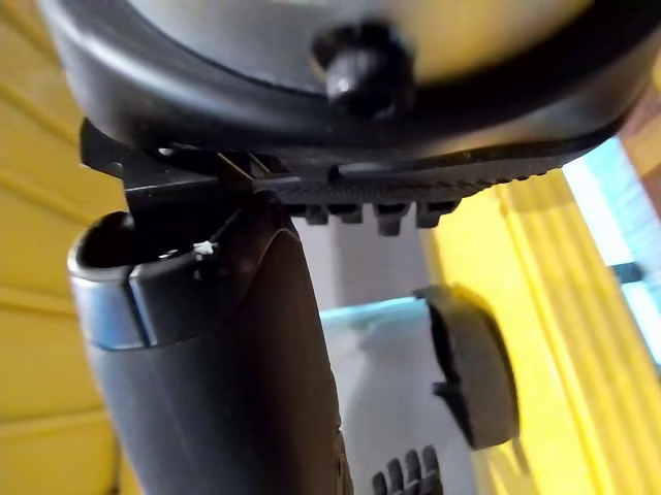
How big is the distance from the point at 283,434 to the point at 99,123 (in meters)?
0.074

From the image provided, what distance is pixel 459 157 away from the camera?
6.7cm

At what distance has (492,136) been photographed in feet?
0.198

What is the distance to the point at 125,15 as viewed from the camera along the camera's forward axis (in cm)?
5.0

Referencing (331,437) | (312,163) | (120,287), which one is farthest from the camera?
(331,437)

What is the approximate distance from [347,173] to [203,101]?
0.108 feet

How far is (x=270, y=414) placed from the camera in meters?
0.061

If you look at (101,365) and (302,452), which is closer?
(101,365)

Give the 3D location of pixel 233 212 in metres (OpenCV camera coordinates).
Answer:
(-0.022, -0.009, 0.067)

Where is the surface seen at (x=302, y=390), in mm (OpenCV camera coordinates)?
(-8, 32, 74)

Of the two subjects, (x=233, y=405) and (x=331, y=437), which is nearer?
(x=233, y=405)

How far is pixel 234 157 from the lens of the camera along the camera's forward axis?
67mm

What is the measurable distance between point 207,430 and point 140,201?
0.047 m

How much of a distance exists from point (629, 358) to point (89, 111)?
0.861 ft

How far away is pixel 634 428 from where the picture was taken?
165 mm

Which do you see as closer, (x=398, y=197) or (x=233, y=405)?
(x=233, y=405)

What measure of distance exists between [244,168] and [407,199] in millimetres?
43

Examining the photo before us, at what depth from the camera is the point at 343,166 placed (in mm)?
70

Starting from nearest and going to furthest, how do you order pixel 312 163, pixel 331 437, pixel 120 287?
pixel 120 287
pixel 312 163
pixel 331 437

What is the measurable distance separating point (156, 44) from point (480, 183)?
7.3 cm

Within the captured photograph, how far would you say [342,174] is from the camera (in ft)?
0.242

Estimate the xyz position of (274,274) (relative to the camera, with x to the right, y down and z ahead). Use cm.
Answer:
(-1.3, 0.5, 6.5)

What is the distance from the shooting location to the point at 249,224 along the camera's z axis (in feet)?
0.199
